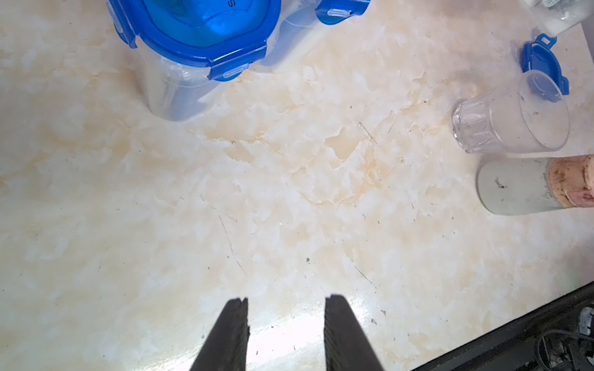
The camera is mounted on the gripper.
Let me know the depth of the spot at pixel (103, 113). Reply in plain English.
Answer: Seen from the camera, the spot at pixel (103, 113) lies at a depth of 25.3 cm.
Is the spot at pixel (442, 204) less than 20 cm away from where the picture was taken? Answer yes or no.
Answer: no
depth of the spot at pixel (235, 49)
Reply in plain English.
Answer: The image puts the spot at pixel (235, 49) at a depth of 15.4 cm.
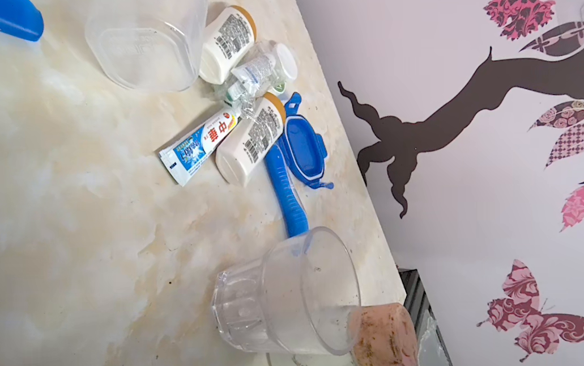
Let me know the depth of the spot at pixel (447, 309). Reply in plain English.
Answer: Seen from the camera, the spot at pixel (447, 309) lies at a depth of 73.2 cm.
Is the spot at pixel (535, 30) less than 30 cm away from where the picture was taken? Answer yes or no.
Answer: no
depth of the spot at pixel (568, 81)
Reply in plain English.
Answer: The image puts the spot at pixel (568, 81) at a depth of 57.0 cm.
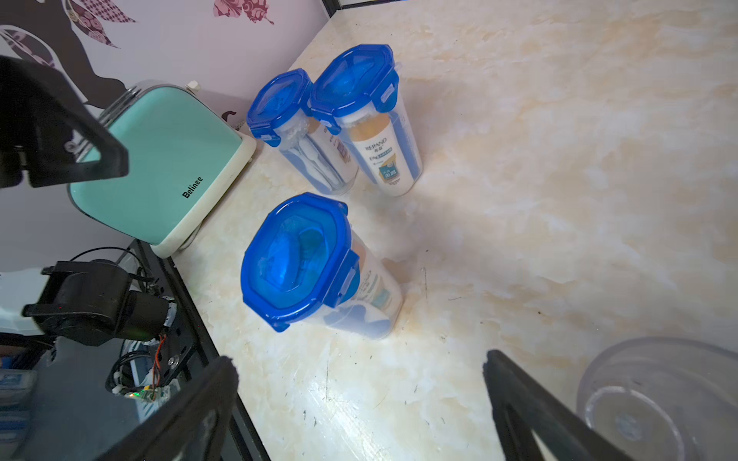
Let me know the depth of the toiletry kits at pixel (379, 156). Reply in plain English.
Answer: Seen from the camera, the toiletry kits at pixel (379, 156) lie at a depth of 27.5 cm.
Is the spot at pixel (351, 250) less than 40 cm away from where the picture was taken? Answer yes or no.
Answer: yes
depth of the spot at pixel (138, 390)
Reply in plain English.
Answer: The image puts the spot at pixel (138, 390) at a depth of 37.0 cm.
